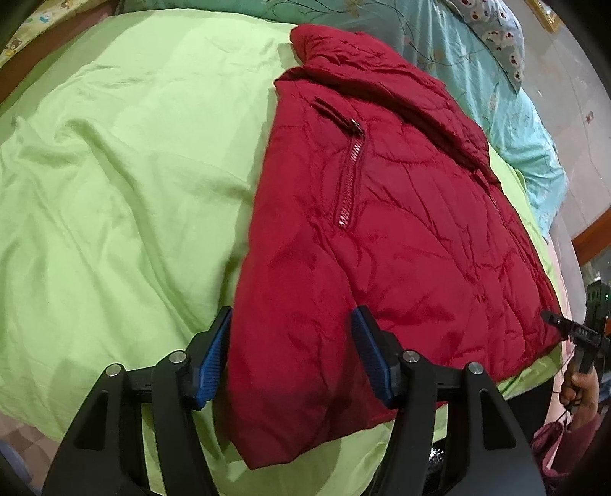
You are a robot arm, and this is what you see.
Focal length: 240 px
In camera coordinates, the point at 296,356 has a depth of 89 millimetres.
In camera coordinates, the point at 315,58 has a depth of 233 millimetres.
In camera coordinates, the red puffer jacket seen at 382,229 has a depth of 154 millimetres.
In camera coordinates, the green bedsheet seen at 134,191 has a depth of 119 millimetres.
